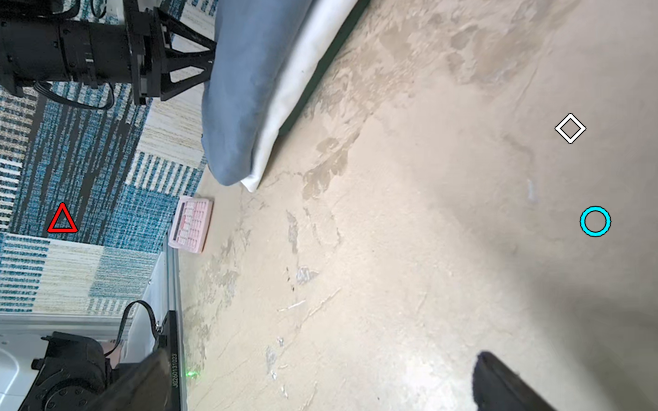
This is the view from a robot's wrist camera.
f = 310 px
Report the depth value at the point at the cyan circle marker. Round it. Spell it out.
eleven centimetres

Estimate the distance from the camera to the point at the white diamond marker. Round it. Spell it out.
twelve centimetres

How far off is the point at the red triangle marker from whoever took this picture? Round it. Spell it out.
fifty-six centimetres

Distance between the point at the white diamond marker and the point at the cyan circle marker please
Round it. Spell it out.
three centimetres

